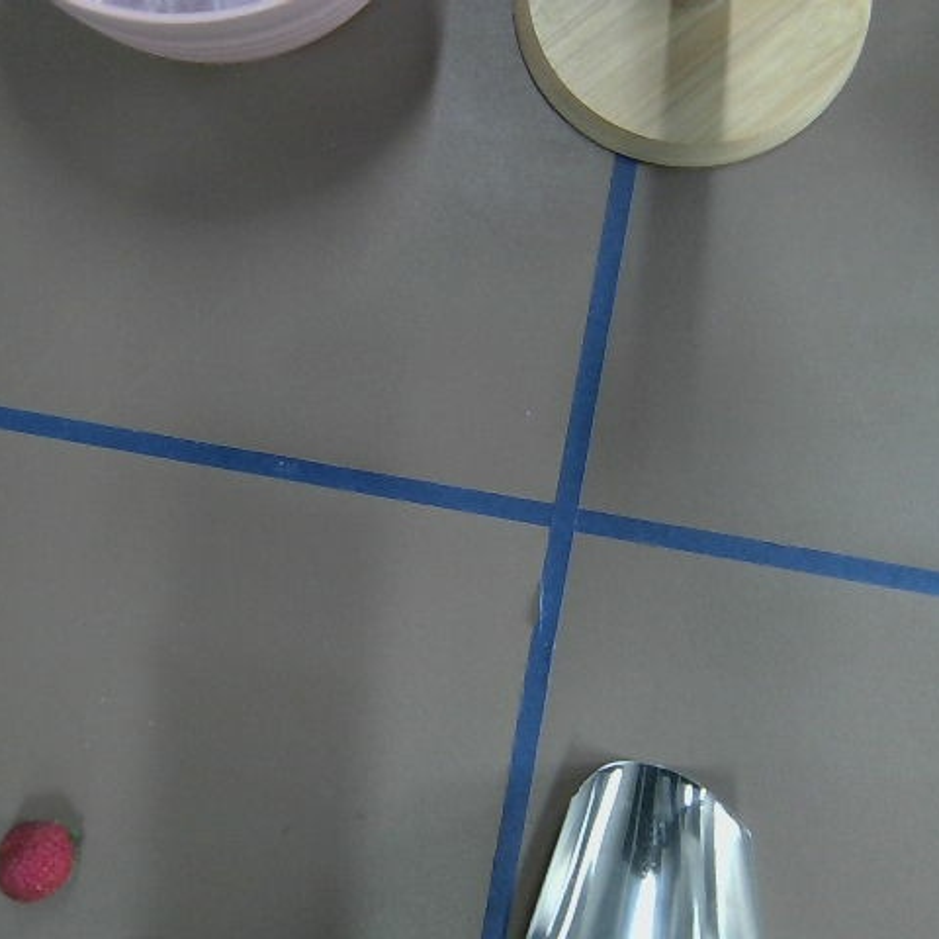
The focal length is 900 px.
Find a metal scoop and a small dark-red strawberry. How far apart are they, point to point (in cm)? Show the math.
Metal scoop: at (652, 859), depth ≈ 35.7 cm
Small dark-red strawberry: at (36, 859), depth ≈ 36.1 cm
Offset across the image ≈ 24.5 cm
Depth offset = 36.1 − 35.7 = 0.4 cm
Straight-line distance = √(offset across the image² + depth offset²) = √(24.5² + 0.4²) = 24.5 cm
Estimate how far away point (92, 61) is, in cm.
41.0
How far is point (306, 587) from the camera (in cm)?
38.7
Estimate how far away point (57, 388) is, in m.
0.40
